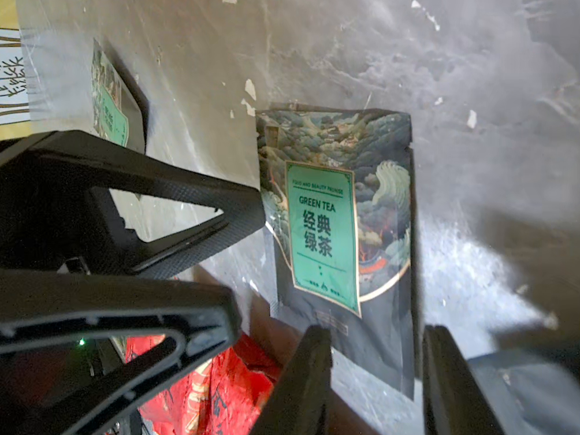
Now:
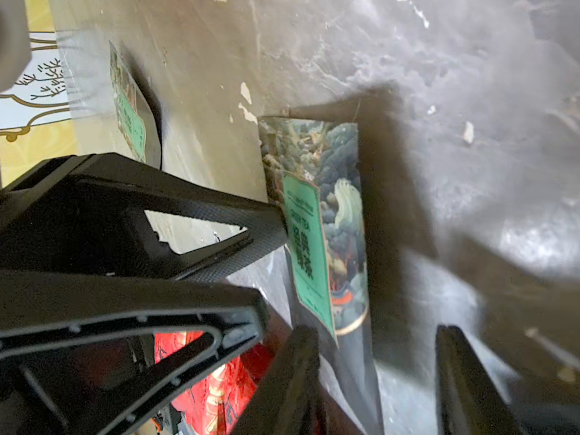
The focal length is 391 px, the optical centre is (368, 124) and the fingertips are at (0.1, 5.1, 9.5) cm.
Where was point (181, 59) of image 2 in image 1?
[178, 57]
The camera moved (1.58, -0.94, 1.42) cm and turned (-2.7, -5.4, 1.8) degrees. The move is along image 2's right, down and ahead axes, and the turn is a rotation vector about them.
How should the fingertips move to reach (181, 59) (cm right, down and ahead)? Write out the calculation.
In image 1: (178, 57)
Lens distortion: small
Without the rotation = (178, 57) rotated by (2.7, 5.4, -1.8) degrees = (218, 46)
Parallax in x = 218 − 181 = 37 px
Pixels from centre = 218 − 368 = -150 px
Depth = (focal length × move right − pixels from centre × move ahead) ÷ parallax = (391 × 1.58 − (-150) × 1.42) ÷ 37 = (617.78 − (-213)) ÷ 37 = 830.78 ÷ 37 = 22.5 cm
Right of the camera ≈ -10.8 cm
Down from the camera ≈ -3.5 cm
Offset = (right, down, depth) − fingertips = (-10.8, -3.5, 22.5) − (0.1, 5.1, 9.5) = (-10.9, -8.6, 13.0) cm
Would closing now pinch that exact spot? no
